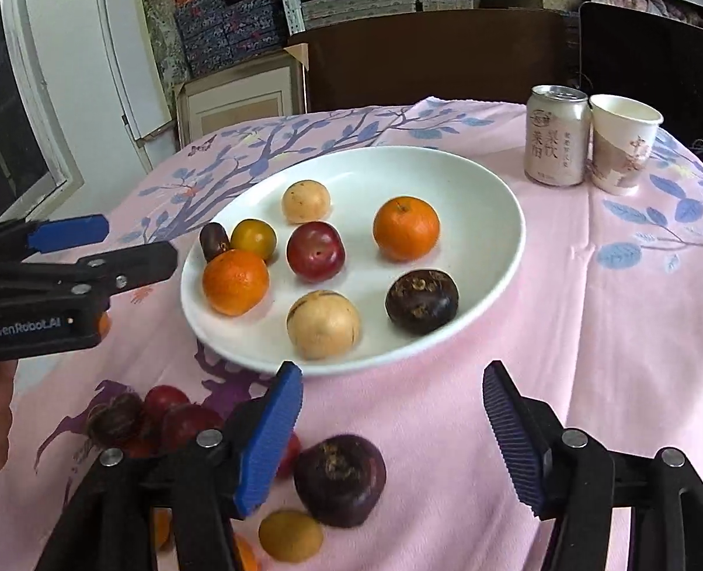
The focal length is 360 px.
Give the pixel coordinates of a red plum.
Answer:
(316,250)

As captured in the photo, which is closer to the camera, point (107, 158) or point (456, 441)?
point (456, 441)

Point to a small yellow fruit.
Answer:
[290,535]

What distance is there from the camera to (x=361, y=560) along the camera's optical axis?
5.05 inches

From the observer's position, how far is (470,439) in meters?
0.159

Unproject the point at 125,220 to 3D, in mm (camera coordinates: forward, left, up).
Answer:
(448, 336, 91)

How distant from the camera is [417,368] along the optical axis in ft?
0.646

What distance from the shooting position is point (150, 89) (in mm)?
1191

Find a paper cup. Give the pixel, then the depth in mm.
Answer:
(622, 143), 227 mm

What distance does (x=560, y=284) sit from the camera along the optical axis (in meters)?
0.212

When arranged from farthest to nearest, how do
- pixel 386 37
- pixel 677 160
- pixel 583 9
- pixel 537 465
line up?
pixel 386 37, pixel 583 9, pixel 677 160, pixel 537 465

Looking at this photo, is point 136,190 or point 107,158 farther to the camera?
point 107,158

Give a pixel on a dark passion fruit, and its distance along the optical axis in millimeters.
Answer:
[339, 480], 143 millimeters

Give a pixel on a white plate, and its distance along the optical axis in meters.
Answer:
(497, 205), 0.247 meters

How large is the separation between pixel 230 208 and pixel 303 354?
0.188 meters

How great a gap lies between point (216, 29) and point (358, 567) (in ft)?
5.454

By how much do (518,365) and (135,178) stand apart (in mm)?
1562

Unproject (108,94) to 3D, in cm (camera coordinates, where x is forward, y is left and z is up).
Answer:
(103.3, 98.8, 72.8)

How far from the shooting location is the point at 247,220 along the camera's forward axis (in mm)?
274

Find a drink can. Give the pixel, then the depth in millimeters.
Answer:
(556, 135), 260 millimeters

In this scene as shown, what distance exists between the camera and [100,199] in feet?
3.735

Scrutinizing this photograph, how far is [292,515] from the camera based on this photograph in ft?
0.442

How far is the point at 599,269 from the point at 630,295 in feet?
0.106
